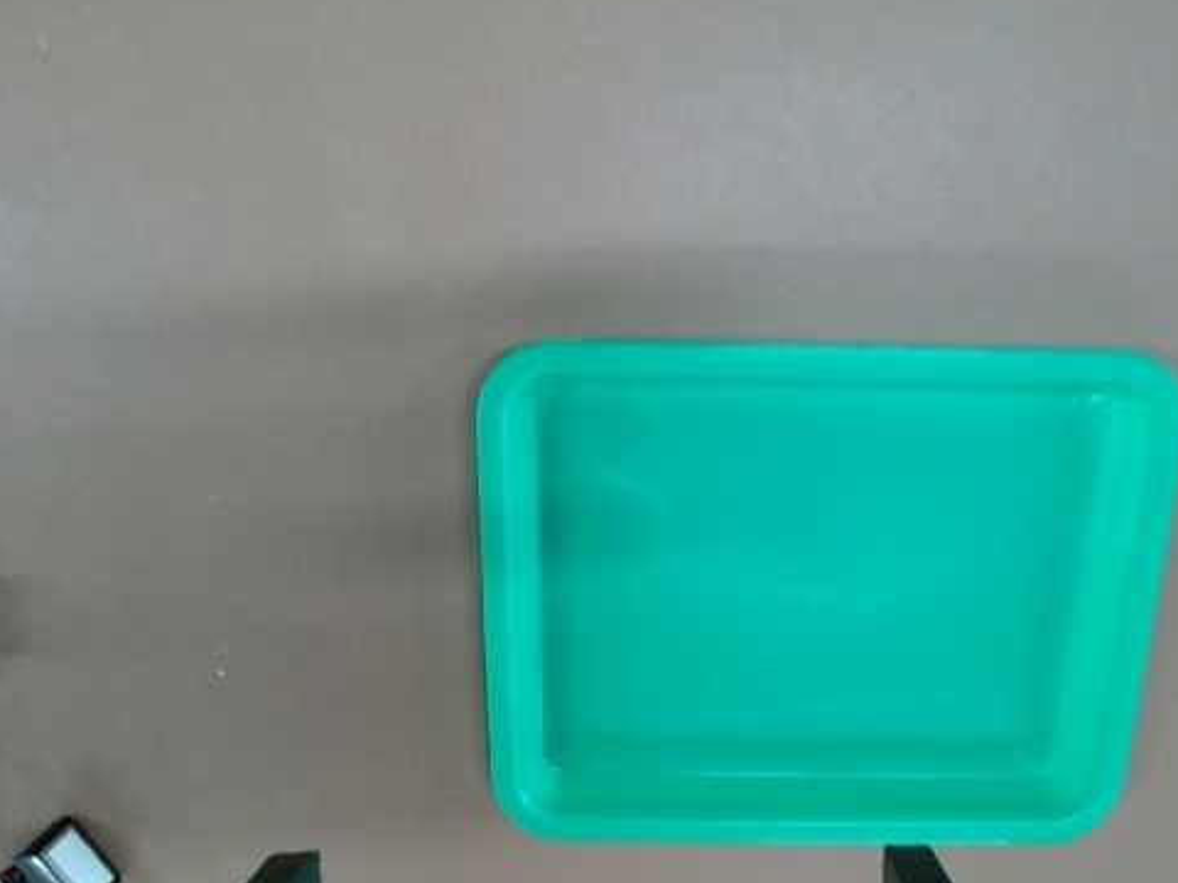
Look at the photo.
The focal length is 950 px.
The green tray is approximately 32.9 centimeters in width.
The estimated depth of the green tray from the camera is 49.0 centimeters.
